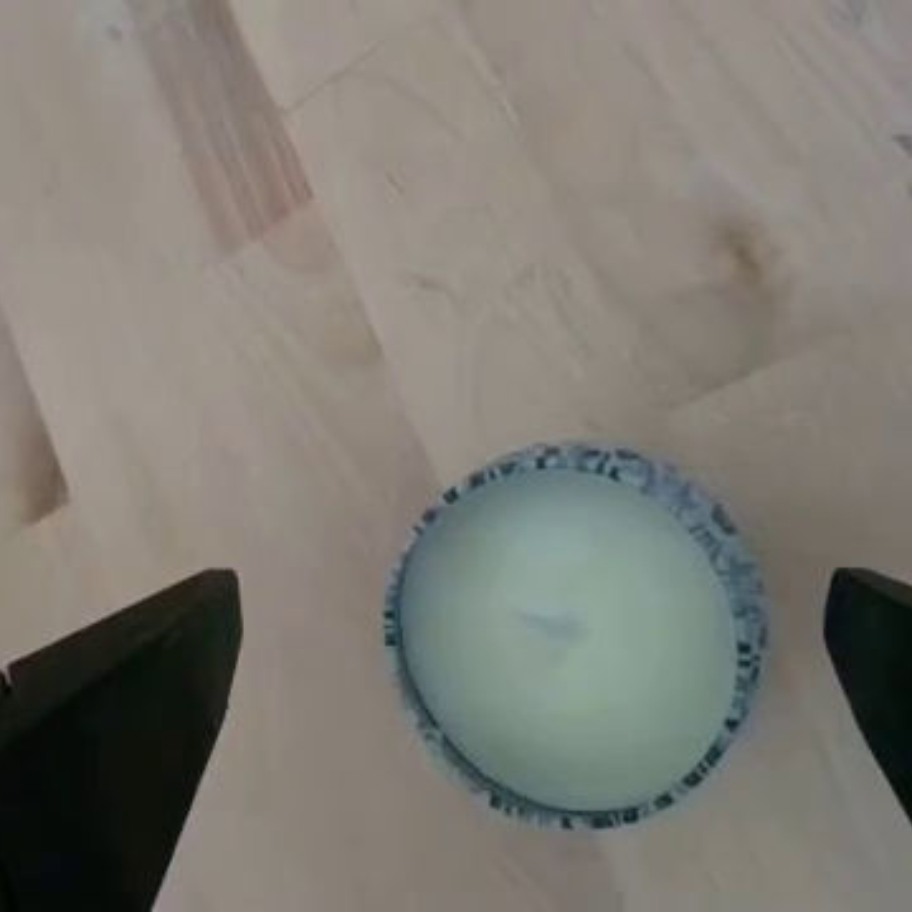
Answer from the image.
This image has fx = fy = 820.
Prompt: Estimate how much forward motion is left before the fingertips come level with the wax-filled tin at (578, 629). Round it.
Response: ~0.02 meters

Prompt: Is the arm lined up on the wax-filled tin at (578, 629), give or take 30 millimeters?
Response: Yes

